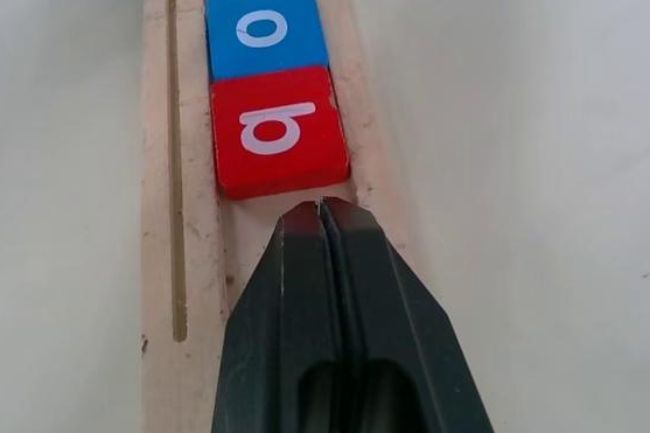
Query: How far should the jaws open to grab the red tile at pixel (275, 119), in millimetres? Tell me briefly.
Result: That'd be about 29mm.
